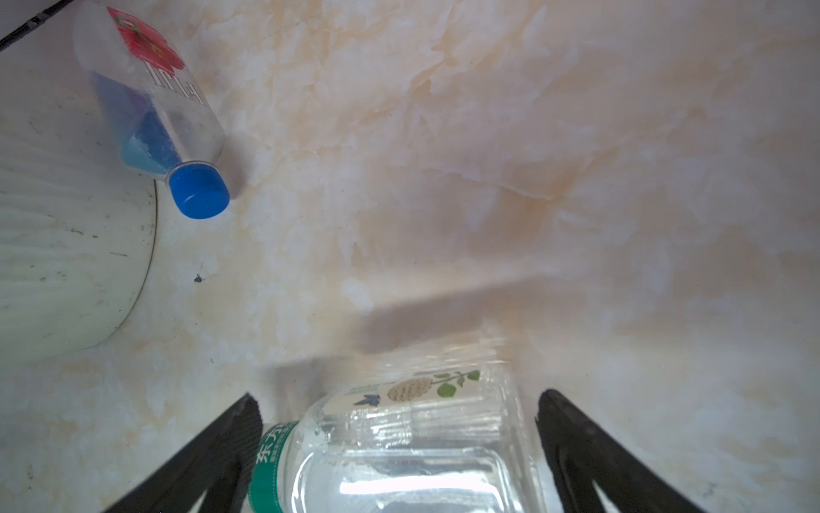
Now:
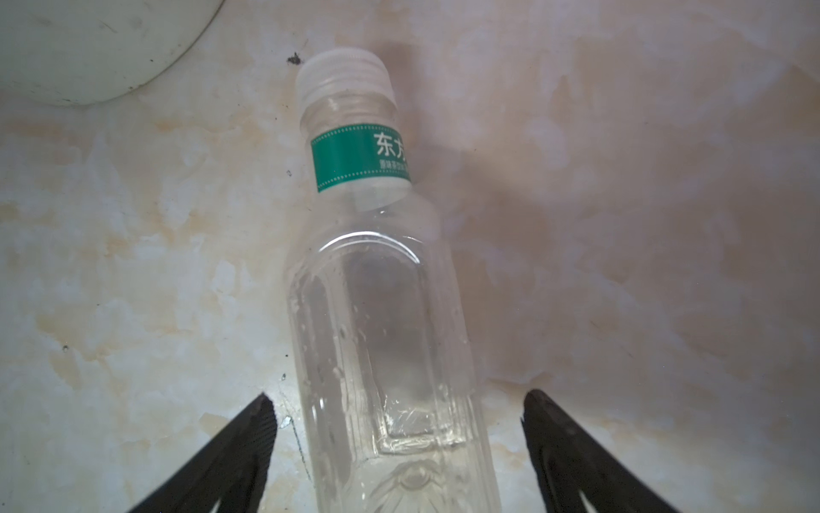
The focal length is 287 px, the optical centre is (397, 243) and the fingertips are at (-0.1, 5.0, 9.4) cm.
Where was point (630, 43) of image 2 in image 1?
[390, 205]
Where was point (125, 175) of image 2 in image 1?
[126, 385]
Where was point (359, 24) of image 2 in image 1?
[227, 243]
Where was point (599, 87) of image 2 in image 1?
[379, 244]
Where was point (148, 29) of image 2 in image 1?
[108, 300]
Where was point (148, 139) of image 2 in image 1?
[133, 357]
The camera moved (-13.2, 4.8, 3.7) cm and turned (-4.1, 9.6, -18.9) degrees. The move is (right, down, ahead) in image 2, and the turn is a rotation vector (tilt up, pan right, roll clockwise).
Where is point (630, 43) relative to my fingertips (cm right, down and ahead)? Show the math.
Same point in image 1: (390, 205)
Lens distortion: small
Corrected for the turn = (390, 205) rotated by (4.1, -9.6, 18.9) degrees = (358, 175)
Parallax in x = 358 − 630 = -272 px
Pixels from centre = 358 − 397 = -39 px
Depth = (focal length × move right − pixels from centre × move ahead) / parallax = (287 × (-13.2) − (-39) × 3.7) / (-272) = (-3788.4 − (-144.3)) / (-272) = -3644.1 / (-272) = 13.4 cm
Right of the camera ≈ 10.9 cm
Down from the camera ≈ -8.8 cm
From the fingertips = (right, down, depth) − fingertips = (10.9, -8.8, 13.4) − (-0.1, 5.0, 9.4) = (11.0, -13.8, 4.0) cm
Between the fingers? no
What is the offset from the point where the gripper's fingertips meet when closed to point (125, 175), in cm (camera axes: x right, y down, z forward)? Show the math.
Same point in image 1: (126, 385)
Lens distortion: small
Corrected for the turn = (126, 385) rotated by (4.1, -9.6, 18.9) degrees = (-12, 267)
Parallax in x = -12 − 125 = -137 px
Pixels from centre = -12 − 397 = -409 px
Depth = (focal length × move right − pixels from centre × move ahead) / parallax = (287 × (-13.2) − (-409) × 3.7) / (-137) = (-3788.4 − (-1513.3)) / (-137) = -2275.1 / (-137) = 16.6 cm
Right of the camera ≈ -15.8 cm
Down from the camera ≈ -3.7 cm
From the fingertips = (right, down, depth) − fingertips = (-15.8, -3.7, 16.6) − (-0.1, 5.0, 9.4) = (-15.7, -8.7, 7.2) cm
Between the fingers? no
